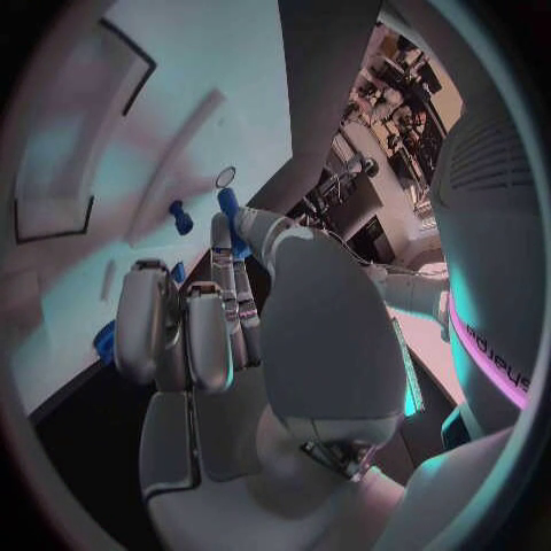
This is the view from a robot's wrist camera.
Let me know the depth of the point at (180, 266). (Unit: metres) Around 0.186 m.
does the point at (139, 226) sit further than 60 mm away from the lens Yes
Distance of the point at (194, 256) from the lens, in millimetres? Estimated at 226 mm.
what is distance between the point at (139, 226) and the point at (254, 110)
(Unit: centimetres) Close to 11.3 cm.
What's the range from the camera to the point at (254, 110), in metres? It's roughly 0.094 m from the lens.
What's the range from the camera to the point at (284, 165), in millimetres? It's 229 mm away.
